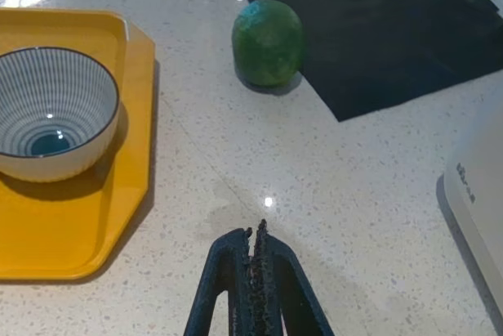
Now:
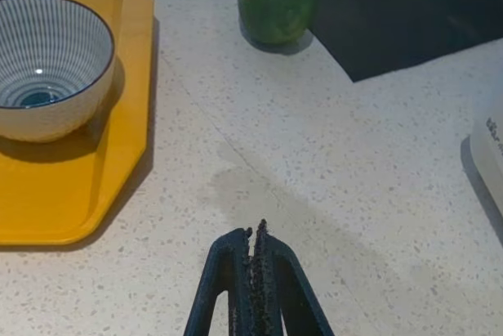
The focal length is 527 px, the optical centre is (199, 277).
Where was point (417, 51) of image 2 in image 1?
[399, 91]
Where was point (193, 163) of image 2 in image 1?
[191, 200]
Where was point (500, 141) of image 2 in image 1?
[468, 184]
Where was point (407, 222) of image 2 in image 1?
[385, 256]
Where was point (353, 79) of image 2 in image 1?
[338, 119]
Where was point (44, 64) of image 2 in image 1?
[54, 109]
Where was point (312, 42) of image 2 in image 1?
[301, 82]
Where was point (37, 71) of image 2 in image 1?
[48, 115]
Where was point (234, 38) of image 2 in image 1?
[229, 79]
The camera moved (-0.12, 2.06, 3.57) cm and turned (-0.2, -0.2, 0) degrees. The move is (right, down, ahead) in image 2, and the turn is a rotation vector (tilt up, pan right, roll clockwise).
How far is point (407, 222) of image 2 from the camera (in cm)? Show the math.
In image 1: (385, 256)
Lens distortion: small
Without the rotation = (385, 256) rotated by (0.2, 0.2, 0) degrees = (387, 254)
Shift in y = 254 - 222 = 32 px
Pixels from centre = 254 - 277 = -23 px
Depth = (focal length * move down - pixels from centre * move ahead) / shift = (527 * 2.06 - (-23) * 3.57) / 32 = (1085.62 - (-82.11)) / 32 = 1167.73 / 32 = 36.5 cm
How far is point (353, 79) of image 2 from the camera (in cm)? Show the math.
In image 1: (338, 119)
Lens distortion: small
Without the rotation = (338, 119) rotated by (0.2, 0.2, 0) degrees = (340, 117)
Shift in y = 117 - 79 = 38 px
Pixels from centre = 117 - 277 = -160 px
Depth = (focal length * move down - pixels from centre * move ahead) / shift = (527 * 2.06 - (-160) * 3.57) / 38 = (1085.62 - (-571.2)) / 38 = 1656.82 / 38 = 43.6 cm
